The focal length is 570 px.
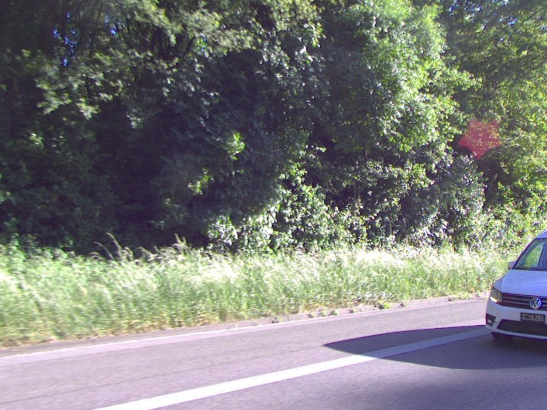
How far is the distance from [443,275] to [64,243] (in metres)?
9.58

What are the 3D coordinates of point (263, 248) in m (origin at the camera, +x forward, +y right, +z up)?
(14.59, -0.27, -1.07)

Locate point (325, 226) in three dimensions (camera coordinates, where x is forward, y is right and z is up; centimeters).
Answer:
(1695, 151, -61)

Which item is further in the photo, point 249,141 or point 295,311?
point 249,141

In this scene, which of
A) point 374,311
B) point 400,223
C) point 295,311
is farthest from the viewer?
point 400,223

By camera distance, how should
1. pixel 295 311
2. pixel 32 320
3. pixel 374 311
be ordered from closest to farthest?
pixel 32 320
pixel 295 311
pixel 374 311

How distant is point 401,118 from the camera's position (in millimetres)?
14145

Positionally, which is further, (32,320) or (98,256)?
(98,256)

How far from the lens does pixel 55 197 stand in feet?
38.1

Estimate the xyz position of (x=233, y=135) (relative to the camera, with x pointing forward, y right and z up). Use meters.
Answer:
(12.26, -0.87, 1.42)

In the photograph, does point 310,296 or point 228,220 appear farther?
point 228,220

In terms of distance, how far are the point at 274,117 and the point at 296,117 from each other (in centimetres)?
58

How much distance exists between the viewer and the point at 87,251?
1177 cm

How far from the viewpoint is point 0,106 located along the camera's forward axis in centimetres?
1233

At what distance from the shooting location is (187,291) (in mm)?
9600

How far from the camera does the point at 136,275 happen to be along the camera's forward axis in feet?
30.3

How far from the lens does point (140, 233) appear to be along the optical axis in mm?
12732

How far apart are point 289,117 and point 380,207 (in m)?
6.47

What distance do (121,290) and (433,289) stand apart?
8548 millimetres

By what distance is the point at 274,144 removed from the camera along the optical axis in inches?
541

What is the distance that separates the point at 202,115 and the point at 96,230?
11.1ft

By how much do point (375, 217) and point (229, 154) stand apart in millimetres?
8722

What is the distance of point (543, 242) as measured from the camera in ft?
31.4
